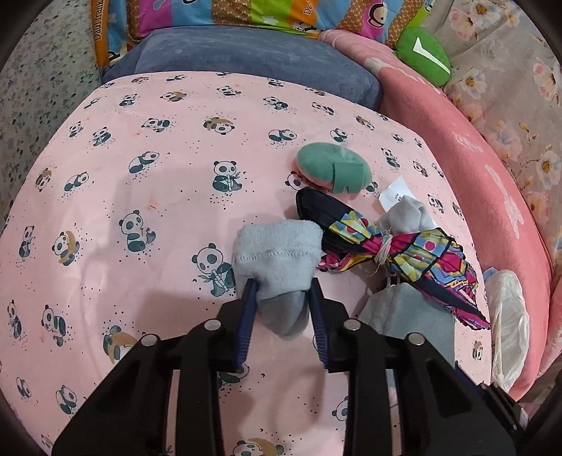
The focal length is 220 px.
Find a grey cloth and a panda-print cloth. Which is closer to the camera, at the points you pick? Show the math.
Grey cloth: pixel (280, 255), depth ~ 11.0 cm
Panda-print cloth: pixel (123, 244), depth ~ 13.1 cm
Compare the depths: 11.0 < 13.1
Closer to the camera: grey cloth
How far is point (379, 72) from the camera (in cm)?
52.0
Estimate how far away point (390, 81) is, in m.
0.502
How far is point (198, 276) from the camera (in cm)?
13.8
